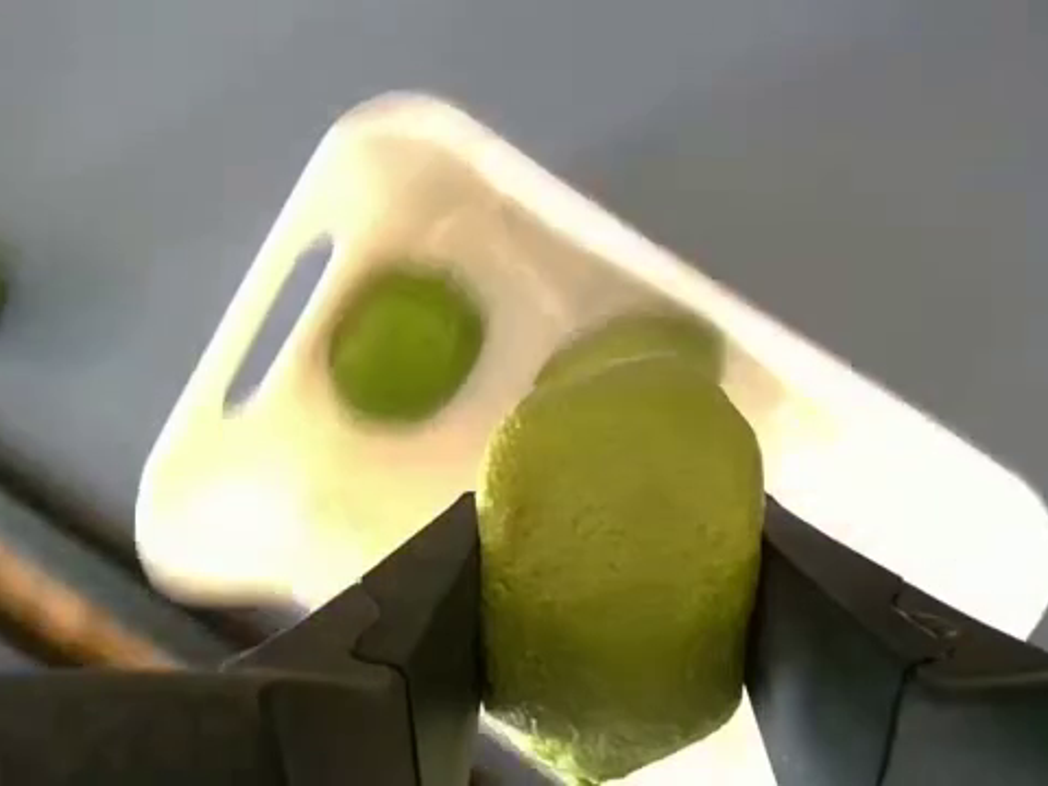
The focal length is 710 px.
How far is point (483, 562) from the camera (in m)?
0.086
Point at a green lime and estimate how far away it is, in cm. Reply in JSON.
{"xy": [621, 498], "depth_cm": 8.2}
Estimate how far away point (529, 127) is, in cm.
24.2
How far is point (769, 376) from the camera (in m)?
0.237
